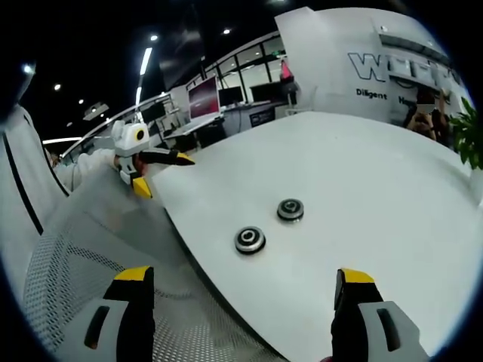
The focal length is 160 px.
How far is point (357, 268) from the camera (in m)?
0.14
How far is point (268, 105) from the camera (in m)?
2.07
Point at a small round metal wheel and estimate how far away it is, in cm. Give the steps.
Pixel: (250, 240)
Edges: (235, 240), (265, 240)
Span in the image = 265 - 235 = 30 px
Real span ≈ 4.1 cm
Distance from the camera = focal length × real span / span in the image = 160 × 4.1 / 30 = 21.9 cm
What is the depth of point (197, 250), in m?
0.23
